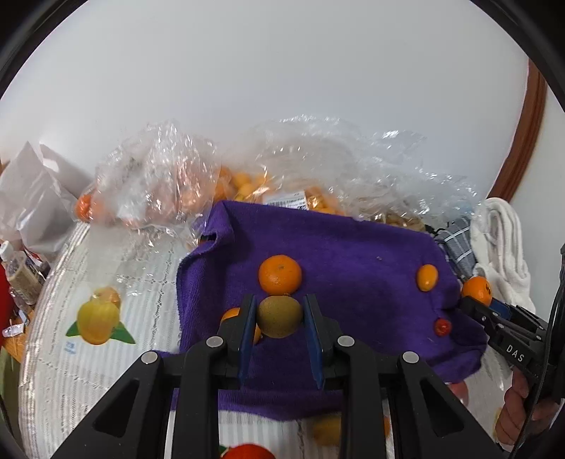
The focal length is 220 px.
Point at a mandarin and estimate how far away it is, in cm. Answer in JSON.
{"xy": [280, 275], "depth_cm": 19.6}
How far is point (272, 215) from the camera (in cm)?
25.8
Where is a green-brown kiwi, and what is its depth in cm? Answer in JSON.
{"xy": [279, 316], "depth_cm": 10.9}
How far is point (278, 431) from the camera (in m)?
0.124
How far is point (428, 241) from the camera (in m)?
0.286
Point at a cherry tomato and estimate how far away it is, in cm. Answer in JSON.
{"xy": [442, 327], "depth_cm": 19.4}
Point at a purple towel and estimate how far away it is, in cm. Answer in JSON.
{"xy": [353, 254], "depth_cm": 27.3}
